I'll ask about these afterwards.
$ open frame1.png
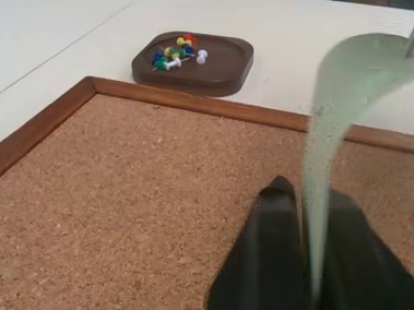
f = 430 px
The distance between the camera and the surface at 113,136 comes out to 26 cm.
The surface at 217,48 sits 37 cm from the camera.
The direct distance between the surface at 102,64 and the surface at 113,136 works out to 13 cm.
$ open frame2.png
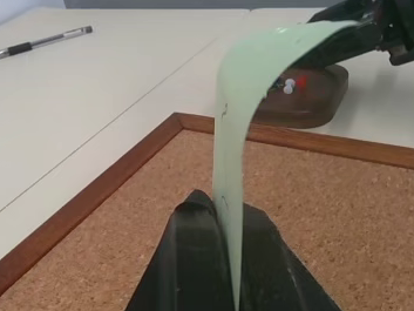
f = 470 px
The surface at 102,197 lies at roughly 26 cm from the camera.
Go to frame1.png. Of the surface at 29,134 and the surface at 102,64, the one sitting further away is the surface at 102,64.
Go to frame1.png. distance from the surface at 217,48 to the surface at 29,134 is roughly 18 cm
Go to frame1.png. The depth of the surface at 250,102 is 32 cm.
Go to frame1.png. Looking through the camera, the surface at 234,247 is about 7 cm away.
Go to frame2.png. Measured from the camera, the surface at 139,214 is 24 cm away.
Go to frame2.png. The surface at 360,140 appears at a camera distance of 30 cm.
